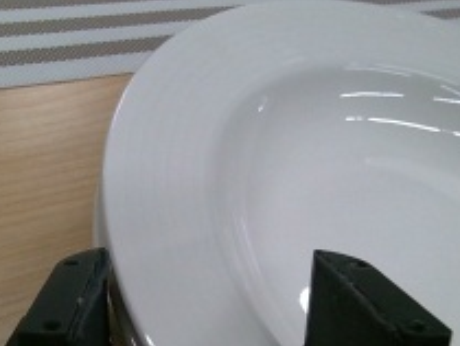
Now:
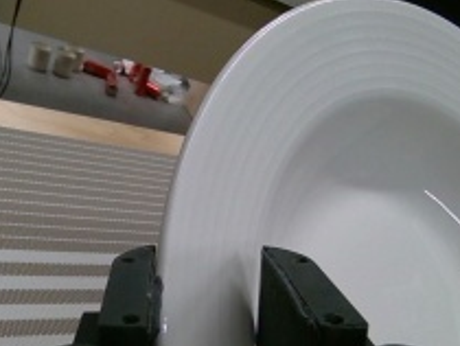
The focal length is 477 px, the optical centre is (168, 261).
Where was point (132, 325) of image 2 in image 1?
on the gripper
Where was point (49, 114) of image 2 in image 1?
out of view
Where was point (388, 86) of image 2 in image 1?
out of view
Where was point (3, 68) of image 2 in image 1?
out of view
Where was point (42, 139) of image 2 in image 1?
out of view
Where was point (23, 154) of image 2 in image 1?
out of view
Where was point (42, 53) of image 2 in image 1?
out of view
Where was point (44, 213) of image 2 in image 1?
out of view
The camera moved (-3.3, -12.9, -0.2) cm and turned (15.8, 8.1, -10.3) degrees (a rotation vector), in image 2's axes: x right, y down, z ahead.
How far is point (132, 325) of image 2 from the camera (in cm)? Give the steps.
In image 1: it moves with the camera, so can't triangulate
Depth ≈ 7.4 cm
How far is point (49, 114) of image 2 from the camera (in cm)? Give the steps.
In image 1: out of view, so can't triangulate
Depth ≈ 45.4 cm
